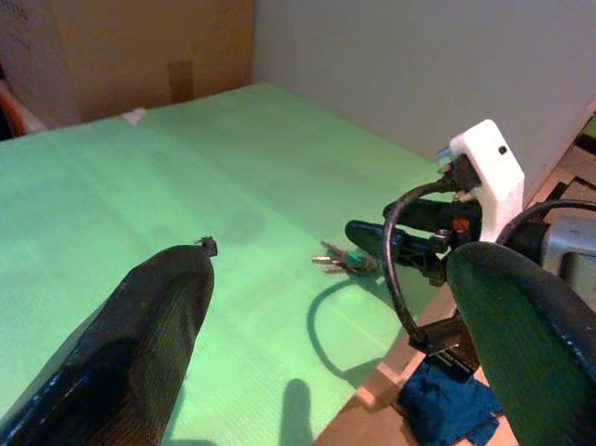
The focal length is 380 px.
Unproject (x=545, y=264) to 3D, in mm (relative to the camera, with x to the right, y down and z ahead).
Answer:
(142, 24, 215)

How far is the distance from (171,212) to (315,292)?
168mm

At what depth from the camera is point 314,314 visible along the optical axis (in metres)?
0.32

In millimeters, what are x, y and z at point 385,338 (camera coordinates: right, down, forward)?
(73, 97, 314)

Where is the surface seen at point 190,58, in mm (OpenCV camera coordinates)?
(-168, -259, 593)

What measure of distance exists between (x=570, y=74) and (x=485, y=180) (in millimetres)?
327

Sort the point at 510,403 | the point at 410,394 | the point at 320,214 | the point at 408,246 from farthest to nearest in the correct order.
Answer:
the point at 410,394
the point at 320,214
the point at 408,246
the point at 510,403

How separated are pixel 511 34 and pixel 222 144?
14.91 inches

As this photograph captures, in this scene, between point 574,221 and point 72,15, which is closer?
point 574,221

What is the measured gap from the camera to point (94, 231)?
1.141 ft

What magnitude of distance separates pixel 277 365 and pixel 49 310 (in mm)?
173

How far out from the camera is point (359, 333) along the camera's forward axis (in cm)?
31.3

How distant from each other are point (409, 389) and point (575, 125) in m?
0.68

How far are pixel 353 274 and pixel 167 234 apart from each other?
0.18m

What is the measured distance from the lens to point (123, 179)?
414 millimetres

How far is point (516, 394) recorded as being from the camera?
0.07 meters

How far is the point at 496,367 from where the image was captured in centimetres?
7.7

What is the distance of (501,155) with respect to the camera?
22.6 centimetres

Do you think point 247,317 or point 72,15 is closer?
point 247,317

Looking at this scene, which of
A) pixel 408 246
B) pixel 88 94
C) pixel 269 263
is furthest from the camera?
pixel 88 94

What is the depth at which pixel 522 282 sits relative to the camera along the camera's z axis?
0.07m

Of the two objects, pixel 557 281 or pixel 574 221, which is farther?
pixel 574 221

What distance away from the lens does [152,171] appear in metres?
0.43
